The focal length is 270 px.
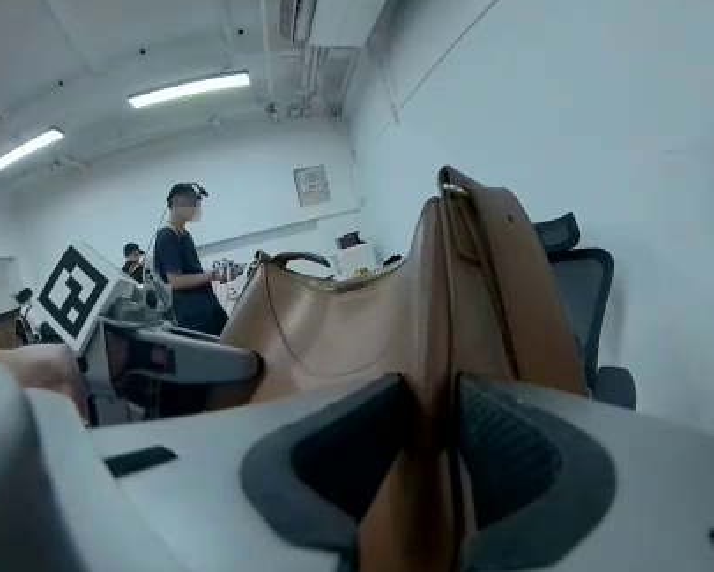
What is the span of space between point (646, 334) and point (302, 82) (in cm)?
397.3

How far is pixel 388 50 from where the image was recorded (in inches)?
73.04

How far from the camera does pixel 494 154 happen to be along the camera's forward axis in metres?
1.145

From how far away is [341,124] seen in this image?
3.745 metres

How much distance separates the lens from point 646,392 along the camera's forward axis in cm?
65.7

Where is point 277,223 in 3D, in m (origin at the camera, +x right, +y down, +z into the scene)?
(-1.156, -0.867, 3.819)

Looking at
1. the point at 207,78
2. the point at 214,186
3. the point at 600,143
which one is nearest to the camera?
the point at 600,143

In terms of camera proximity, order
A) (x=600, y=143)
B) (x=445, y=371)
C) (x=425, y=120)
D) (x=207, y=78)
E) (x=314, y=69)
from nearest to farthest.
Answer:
(x=445, y=371)
(x=600, y=143)
(x=425, y=120)
(x=207, y=78)
(x=314, y=69)

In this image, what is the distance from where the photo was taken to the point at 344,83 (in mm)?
2911

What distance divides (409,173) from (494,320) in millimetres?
2307

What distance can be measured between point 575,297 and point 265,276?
937mm

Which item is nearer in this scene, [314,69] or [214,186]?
[314,69]

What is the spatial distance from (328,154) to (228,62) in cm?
186.9

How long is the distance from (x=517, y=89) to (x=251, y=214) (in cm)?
364.1

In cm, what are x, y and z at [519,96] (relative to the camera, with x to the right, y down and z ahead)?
(69.3, -85.9, 85.6)

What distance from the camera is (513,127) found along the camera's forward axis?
0.959 meters

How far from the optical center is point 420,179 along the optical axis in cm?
200.0

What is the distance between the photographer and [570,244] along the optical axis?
2.159 feet

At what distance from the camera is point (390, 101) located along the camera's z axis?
2085mm

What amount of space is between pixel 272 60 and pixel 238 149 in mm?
1476

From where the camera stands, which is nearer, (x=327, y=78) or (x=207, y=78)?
(x=207, y=78)

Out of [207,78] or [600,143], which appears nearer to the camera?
[600,143]

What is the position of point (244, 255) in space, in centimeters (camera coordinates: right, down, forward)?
(-161.4, -40.5, 381.9)
